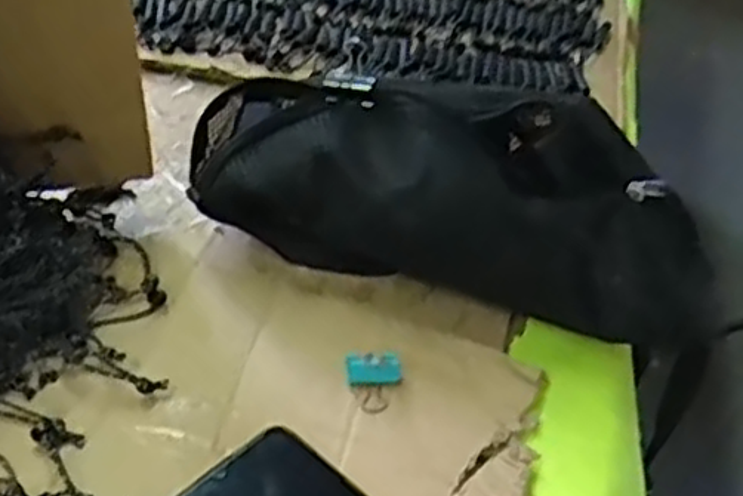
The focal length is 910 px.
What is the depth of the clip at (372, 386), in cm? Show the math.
Edges: (374, 352), (374, 413)
True size: about 2.9 cm
Size in the image = 413 - 352 = 61 px
Depth = focal length * true size / size in the image = 910 * 2.9 / 61 = 43.3 cm
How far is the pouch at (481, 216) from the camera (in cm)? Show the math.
Edges: (194, 129), (709, 259)
True size: about 28.1 cm
Size in the image = sqrt((709 - 194)^2 + (259 - 129)^2) = 531 px
Depth = focal length * true size / size in the image = 910 * 28.1 / 531 = 48.2 cm
